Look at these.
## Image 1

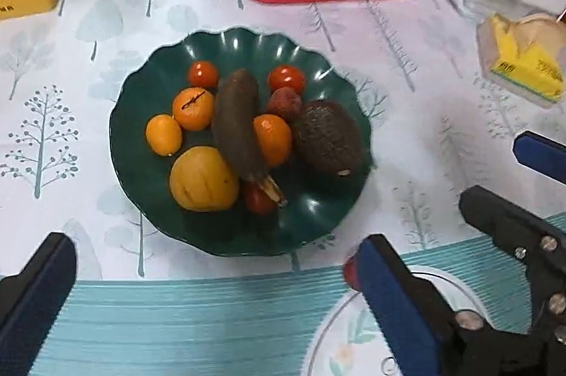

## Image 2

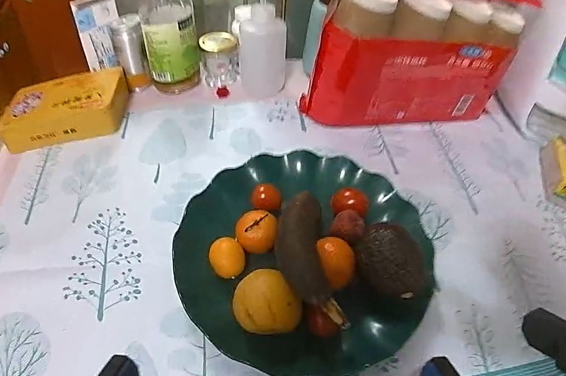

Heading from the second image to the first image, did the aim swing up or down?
down

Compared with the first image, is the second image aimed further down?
no

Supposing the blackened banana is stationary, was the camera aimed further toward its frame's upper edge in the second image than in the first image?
yes

